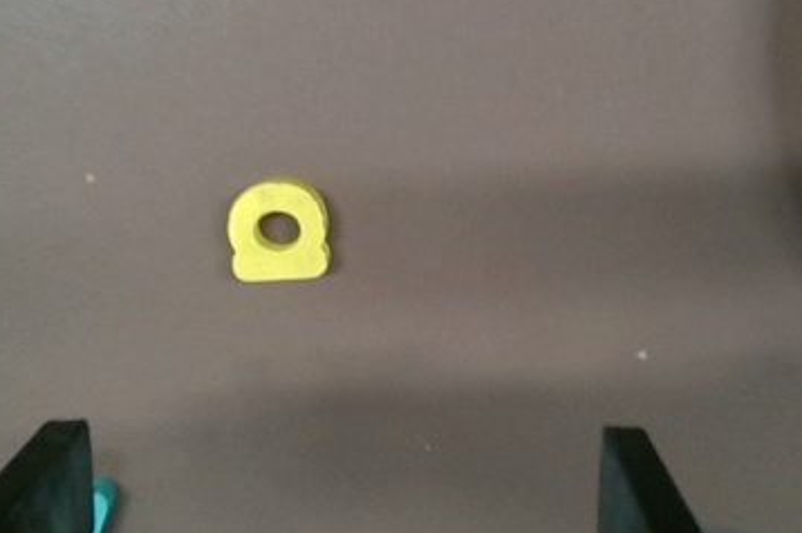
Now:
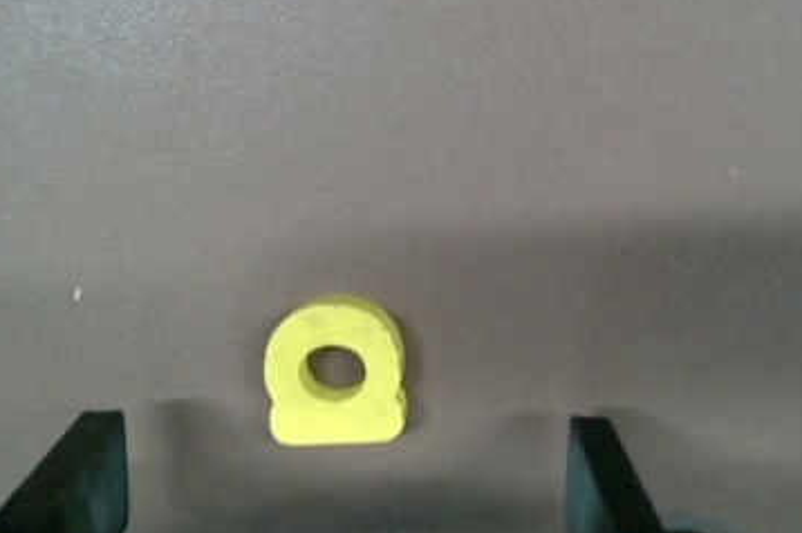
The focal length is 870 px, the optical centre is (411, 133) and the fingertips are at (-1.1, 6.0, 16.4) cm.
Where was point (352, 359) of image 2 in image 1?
[291, 221]
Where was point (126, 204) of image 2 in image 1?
[125, 113]
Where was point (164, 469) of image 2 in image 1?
[156, 301]
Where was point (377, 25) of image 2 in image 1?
out of view
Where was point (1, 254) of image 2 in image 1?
[32, 149]
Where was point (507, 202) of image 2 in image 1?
[401, 112]
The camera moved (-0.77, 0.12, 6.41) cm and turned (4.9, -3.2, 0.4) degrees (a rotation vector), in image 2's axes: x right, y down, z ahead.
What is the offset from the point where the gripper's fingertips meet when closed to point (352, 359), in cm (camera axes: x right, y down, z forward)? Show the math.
In image 1: (291, 221)
Lens distortion: small
Corrected for the turn = (291, 221) rotated by (-4.9, 3.2, -0.4) degrees = (340, 297)
Parallax in y = 297 - 359 = -62 px
Pixels from centre = 297 - 133 = 164 px
Depth = (focal length * move down - pixels from centre * move ahead) / parallax = (870 * 0.12 - 164 * 6.41) / (-62) = (104.4 - 1051.24) / (-62) = -946.84 / (-62) = 15.3 cm
Right of the camera = (x - centre x) * depth / focal length = (352 - 411) * 15.3 / 870 = -1.0 cm
Down from the camera = (y - centre y) * depth / focal length = (359 - 133) * 15.3 / 870 = 4.0 cm
Offset = (right, down, depth) - fingertips = (-1.0, 4.0, 15.3) - (-1.1, 6.0, 16.4) = (0.1, -2.0, -1.1) cm
Between the fingers? no
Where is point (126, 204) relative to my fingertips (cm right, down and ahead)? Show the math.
In image 1: (125, 113)
Lens distortion: small
Corrected for the turn = (125, 113) rotated by (-4.9, 3.2, -0.4) degrees = (178, 189)
Parallax in x = 178 - 126 = 52 px
Pixels from centre = 178 - 411 = -233 px
Depth = (focal length * move right - pixels from centre * move ahead) / parallax = (870 * (-0.77) - (-233) * 6.41) / 52 = (-669.9 - (-1493.53)) / 52 = 823.63 / 52 = 15.8 cm
Right of the camera = (x - centre x) * depth / focal length = (126 - 411) * 15.8 / 870 = -5.2 cm
Down from the camera = (y - centre y) * depth / focal length = (204 - 133) * 15.8 / 870 = 1.3 cm
Offset = (right, down, depth) - fingertips = (-5.2, 1.3, 15.8) - (-1.1, 6.0, 16.4) = (-4.1, -4.7, -0.6) cm
Between the fingers? no
